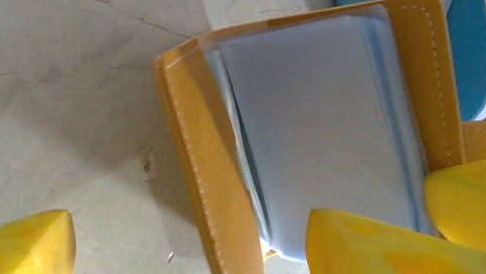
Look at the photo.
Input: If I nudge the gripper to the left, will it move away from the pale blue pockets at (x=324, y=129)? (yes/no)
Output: Yes.
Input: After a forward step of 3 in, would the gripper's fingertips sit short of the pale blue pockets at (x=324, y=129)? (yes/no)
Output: No.
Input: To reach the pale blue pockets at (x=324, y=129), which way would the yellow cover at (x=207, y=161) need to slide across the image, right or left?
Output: right
